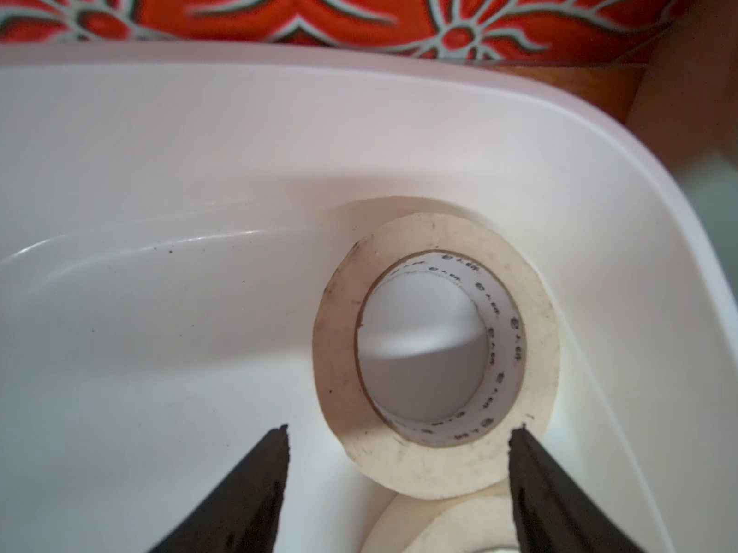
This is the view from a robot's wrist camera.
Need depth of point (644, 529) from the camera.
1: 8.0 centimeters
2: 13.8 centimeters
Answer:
2
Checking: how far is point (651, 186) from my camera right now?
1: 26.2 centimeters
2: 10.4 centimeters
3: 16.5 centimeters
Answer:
2
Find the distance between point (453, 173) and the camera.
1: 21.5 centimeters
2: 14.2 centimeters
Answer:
2
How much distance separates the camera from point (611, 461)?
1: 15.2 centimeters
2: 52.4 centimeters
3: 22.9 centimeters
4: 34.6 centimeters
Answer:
1
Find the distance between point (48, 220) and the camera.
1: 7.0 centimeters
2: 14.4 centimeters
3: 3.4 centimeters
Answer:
2
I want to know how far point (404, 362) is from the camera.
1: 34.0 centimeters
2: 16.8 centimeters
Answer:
2
